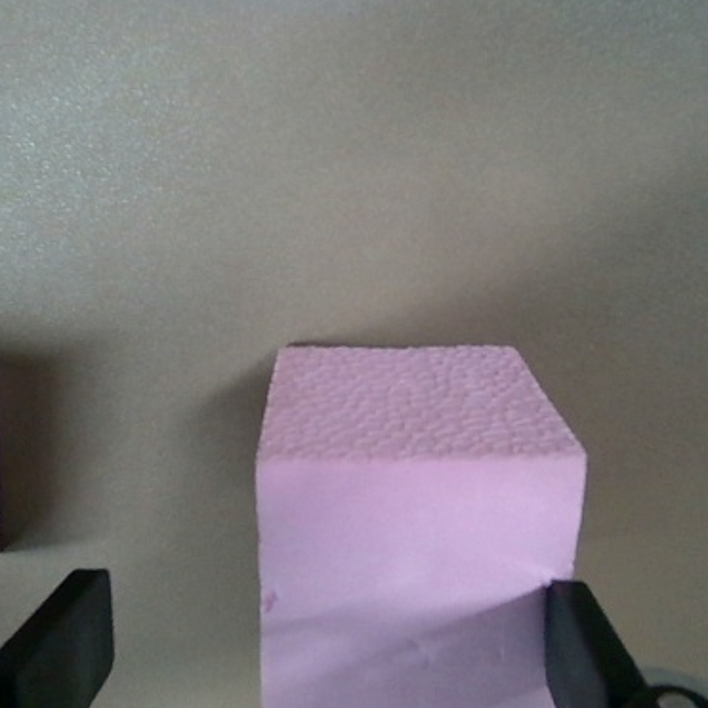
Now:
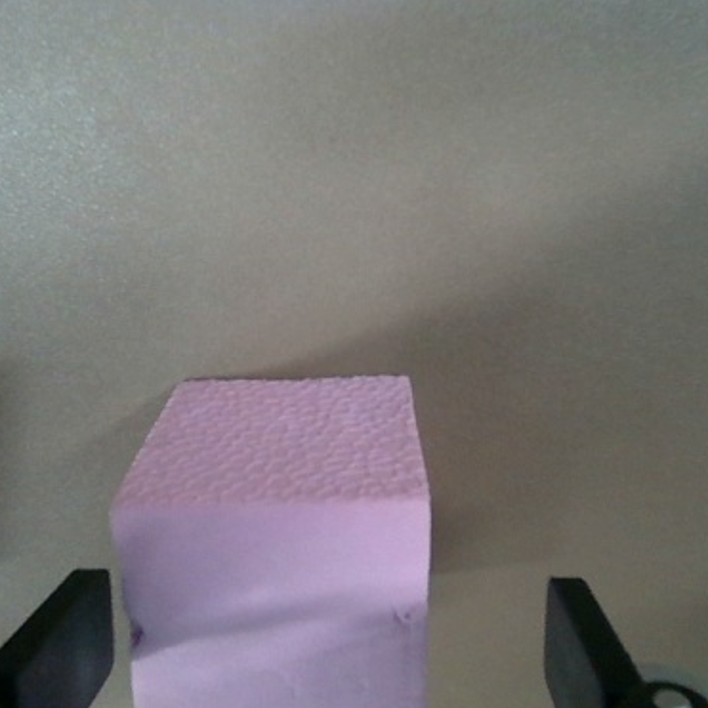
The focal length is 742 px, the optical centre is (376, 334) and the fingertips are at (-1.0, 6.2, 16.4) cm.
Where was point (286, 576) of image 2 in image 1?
[434, 535]
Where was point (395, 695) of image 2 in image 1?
[532, 664]
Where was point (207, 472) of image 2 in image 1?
[346, 430]
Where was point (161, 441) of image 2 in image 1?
[285, 401]
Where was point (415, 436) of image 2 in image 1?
[545, 399]
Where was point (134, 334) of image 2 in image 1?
[228, 299]
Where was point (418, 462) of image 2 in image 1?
[560, 423]
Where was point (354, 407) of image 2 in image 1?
[470, 373]
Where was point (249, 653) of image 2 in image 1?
[385, 619]
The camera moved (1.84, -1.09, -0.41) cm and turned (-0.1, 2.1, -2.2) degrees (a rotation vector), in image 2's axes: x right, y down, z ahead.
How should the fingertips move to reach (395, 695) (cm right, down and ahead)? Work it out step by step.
Same point in image 1: (532, 664)
Lens distortion: small
Without the rotation = (532, 664) rotated by (0.1, -2.1, 2.2) degrees = (491, 665)
Shift in x = 491 − 395 = 96 px
Pixels from centre = 491 − 376 = 115 px
Depth = (focal length × move right − pixels from centre × move ahead) / shift = (742 × 1.84 − 115 × (-0.41)) / 96 = (1365.28 − (-47.15)) / 96 = 1412.43 / 96 = 14.7 cm
Right of the camera = (x − centre x) × depth / focal length = (395 − 376) × 14.7 / 742 = 0.4 cm
Down from the camera = (y − centre y) × depth / focal length = (695 − 334) × 14.7 / 742 = 7.2 cm
Offset = (right, down, depth) − fingertips = (0.4, 7.2, 14.7) − (-1.0, 6.2, 16.4) = (1.4, 1.0, -1.7) cm
Between the fingers? yes
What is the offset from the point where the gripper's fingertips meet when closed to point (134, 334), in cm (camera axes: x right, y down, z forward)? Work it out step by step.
Same point in image 1: (228, 299)
Lens distortion: small
Without the rotation = (228, 299) rotated by (0.1, -2.1, 2.2) degrees = (201, 291)
Shift in x = 201 − 134 = 67 px
Pixels from centre = 201 − 376 = -175 px
Depth = (focal length × move right − pixels from centre × move ahead) / shift = (742 × 1.84 − (-175) × (-0.41)) / 67 = (1365.28 − 71.75) / 67 = 1293.53 / 67 = 19.3 cm
Right of the camera = (x − centre x) × depth / focal length = (134 − 376) × 19.3 / 742 = -6.3 cm
Down from the camera = (y − centre y) × depth / focal length = (334 − 334) × 19.3 / 742 = 0.0 cm
Offset = (right, down, depth) − fingertips = (-6.3, 0.0, 19.3) − (-1.0, 6.2, 16.4) = (-5.3, -6.2, 2.9) cm
Between the fingers? no
